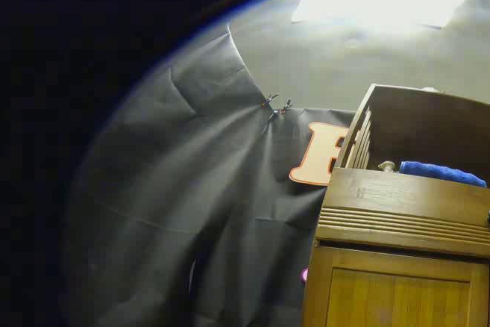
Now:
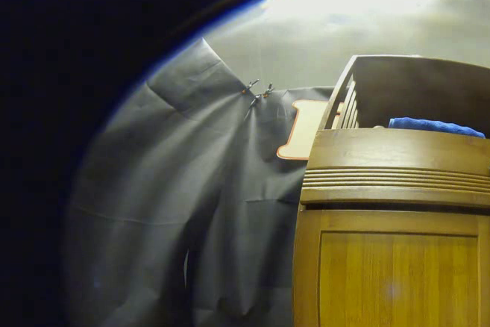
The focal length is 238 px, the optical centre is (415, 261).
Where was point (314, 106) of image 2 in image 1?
[329, 130]
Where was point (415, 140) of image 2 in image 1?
[422, 188]
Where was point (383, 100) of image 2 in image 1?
[395, 133]
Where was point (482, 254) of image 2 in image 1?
[473, 298]
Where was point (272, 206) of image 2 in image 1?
[280, 227]
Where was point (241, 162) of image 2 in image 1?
[254, 179]
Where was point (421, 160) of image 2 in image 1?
[426, 209]
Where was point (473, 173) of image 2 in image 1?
[472, 223]
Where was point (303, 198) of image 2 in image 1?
[318, 234]
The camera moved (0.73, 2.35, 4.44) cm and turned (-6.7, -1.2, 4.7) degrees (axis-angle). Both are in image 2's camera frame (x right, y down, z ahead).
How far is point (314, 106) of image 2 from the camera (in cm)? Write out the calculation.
In image 1: (329, 130)
Lens distortion: too large to triangulate
Depth: about 63.5 cm
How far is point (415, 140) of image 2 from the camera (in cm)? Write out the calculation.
In image 1: (422, 188)
Lens distortion: too large to triangulate
Depth: about 31.2 cm
